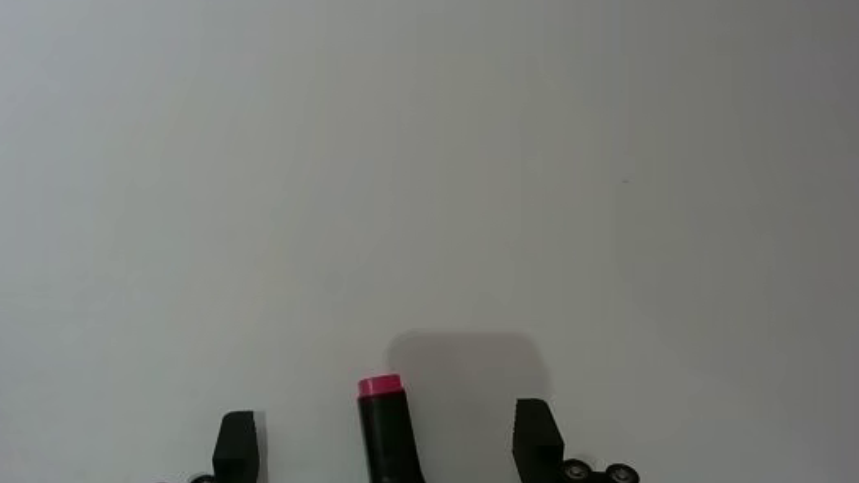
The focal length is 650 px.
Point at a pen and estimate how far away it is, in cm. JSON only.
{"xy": [392, 462], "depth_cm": 17.7}
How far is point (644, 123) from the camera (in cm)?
25.3
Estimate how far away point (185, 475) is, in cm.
18.6
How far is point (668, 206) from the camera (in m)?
0.241
